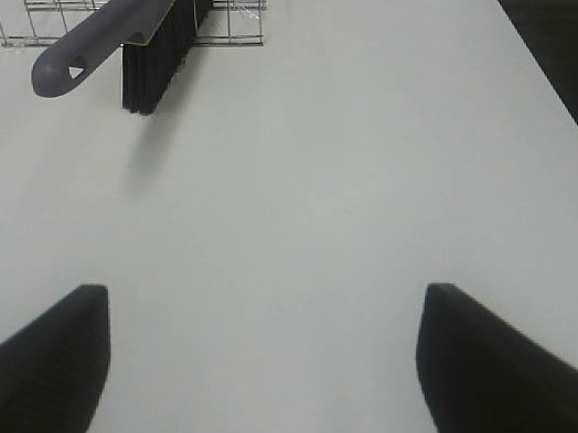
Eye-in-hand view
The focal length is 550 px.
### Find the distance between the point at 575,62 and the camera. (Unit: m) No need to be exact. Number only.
2.06

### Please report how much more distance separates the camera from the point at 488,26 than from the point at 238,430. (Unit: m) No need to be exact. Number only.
0.30

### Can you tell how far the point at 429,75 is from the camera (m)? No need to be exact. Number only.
0.58

